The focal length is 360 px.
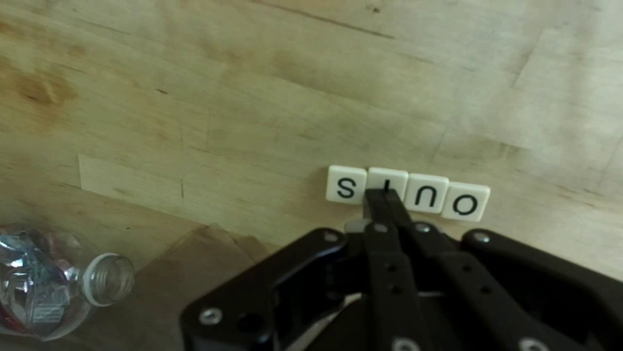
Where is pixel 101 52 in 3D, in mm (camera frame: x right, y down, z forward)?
(-96, -56, 161)

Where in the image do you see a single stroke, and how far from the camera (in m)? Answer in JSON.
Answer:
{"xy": [387, 176], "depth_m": 0.168}

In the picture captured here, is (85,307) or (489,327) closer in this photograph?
(489,327)

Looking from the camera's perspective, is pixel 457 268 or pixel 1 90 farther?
pixel 1 90

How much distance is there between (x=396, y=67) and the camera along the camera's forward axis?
0.15 meters

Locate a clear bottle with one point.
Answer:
(44, 285)

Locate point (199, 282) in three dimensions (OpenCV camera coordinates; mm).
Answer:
(-71, 65, 223)

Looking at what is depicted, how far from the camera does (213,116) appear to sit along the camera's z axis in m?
0.17

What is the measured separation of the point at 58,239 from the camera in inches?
8.77

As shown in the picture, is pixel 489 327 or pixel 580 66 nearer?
pixel 489 327

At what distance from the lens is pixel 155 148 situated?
18.3 centimetres

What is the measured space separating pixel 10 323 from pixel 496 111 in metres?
0.27

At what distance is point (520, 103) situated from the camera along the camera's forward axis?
146mm

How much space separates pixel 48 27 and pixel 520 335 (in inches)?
8.13

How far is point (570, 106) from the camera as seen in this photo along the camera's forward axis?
144 millimetres

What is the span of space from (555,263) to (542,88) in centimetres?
7.3

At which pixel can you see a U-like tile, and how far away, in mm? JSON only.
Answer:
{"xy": [426, 193], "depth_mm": 168}

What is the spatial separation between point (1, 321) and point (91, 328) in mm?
74

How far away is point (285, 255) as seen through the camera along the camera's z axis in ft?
0.36

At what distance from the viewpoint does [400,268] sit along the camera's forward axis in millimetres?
97
